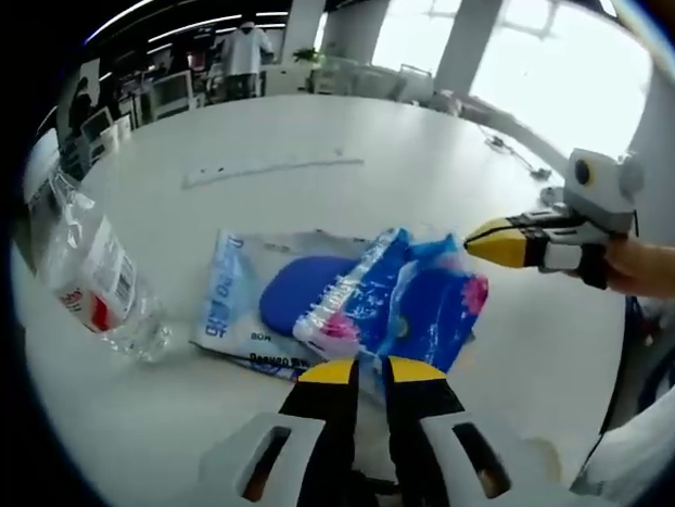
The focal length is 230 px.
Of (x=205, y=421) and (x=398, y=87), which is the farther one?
(x=398, y=87)

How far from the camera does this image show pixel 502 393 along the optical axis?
0.137 m

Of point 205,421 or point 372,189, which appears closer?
point 205,421

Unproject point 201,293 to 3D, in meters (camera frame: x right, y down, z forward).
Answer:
(-0.122, 0.034, 0.177)

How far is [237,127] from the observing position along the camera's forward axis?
439 millimetres

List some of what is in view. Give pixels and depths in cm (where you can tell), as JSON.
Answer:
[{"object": "white table", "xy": [321, 135], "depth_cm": 42.9}, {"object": "clear water bottle", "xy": [87, 281]}, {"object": "blue tissue packet", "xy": [412, 307], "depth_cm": 14.7}, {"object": "white strip", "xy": [270, 172], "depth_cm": 31.3}]

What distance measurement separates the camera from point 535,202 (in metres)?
0.427

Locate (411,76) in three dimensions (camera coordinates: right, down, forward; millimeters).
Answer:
(602, -1599, 1535)

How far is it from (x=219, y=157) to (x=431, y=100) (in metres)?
2.079

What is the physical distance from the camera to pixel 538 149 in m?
1.291

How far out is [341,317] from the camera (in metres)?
0.147

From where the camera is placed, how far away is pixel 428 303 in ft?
0.480

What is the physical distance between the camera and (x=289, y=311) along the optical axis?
166mm

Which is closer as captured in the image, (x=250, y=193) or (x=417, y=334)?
(x=417, y=334)

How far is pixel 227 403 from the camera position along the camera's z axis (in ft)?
0.405

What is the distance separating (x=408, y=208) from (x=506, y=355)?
0.215 m

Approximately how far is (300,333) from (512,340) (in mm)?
209

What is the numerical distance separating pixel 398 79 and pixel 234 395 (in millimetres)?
1553
